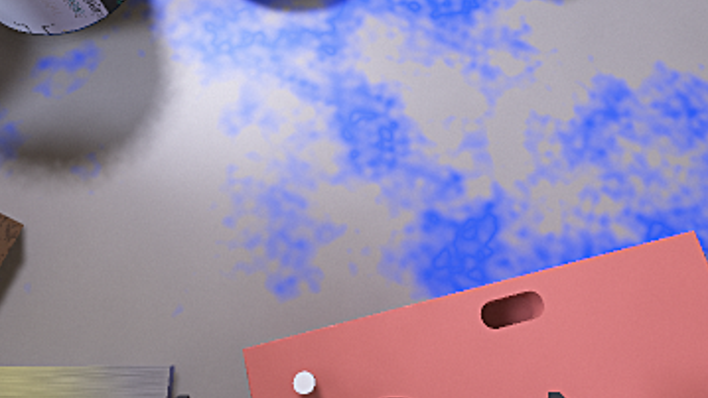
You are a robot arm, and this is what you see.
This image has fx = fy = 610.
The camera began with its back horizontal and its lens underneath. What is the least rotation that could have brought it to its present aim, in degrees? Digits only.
17
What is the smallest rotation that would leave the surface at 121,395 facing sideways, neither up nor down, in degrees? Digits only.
90
